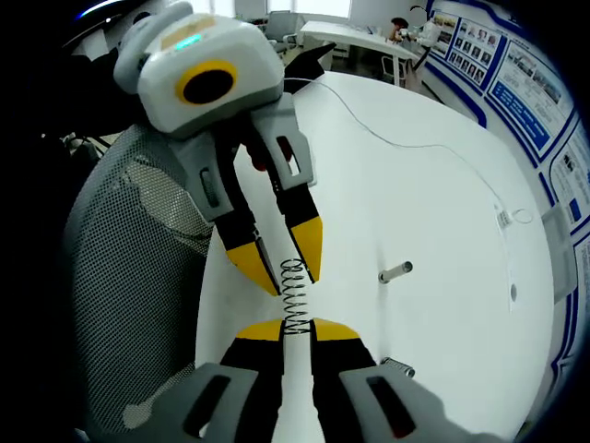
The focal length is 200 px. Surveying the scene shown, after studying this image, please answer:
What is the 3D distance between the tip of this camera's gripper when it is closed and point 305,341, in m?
0.089

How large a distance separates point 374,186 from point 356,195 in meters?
0.038

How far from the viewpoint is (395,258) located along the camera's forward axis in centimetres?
23.2

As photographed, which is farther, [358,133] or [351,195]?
[358,133]

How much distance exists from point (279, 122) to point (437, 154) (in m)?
0.403

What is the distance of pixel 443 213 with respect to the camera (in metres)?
0.265

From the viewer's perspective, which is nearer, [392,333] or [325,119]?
[392,333]

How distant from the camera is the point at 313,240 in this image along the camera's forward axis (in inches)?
4.80

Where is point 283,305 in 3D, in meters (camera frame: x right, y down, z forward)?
(-0.017, 0.085, 0.206)

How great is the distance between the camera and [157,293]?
0.181 m

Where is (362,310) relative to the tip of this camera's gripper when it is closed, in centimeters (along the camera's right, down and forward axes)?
(7.1, 3.4, 7.9)

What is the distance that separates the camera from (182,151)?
0.101 metres

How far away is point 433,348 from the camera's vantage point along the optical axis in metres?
0.179

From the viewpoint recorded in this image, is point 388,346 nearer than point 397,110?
Yes

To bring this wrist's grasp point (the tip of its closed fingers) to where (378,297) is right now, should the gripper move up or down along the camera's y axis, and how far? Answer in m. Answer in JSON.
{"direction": "down", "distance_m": 0.021}

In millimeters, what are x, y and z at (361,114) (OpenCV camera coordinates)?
(141, -252, 363)

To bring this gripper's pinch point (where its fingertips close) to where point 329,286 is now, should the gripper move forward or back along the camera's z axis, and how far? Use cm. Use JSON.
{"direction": "forward", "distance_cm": 9.1}

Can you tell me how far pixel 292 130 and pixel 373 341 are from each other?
0.227 metres

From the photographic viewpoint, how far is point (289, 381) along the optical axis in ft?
0.552

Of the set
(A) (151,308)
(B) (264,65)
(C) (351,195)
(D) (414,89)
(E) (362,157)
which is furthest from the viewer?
(D) (414,89)

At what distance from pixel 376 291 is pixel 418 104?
1.930 ft

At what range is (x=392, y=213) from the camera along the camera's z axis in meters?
0.259

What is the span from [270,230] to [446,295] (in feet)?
0.881

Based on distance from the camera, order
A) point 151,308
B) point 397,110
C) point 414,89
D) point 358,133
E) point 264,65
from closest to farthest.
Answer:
1. point 264,65
2. point 151,308
3. point 358,133
4. point 397,110
5. point 414,89

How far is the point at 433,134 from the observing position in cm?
36.5

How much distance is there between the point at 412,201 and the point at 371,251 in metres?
0.119

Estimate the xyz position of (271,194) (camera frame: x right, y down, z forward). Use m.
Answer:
(-0.037, -0.048, 0.266)
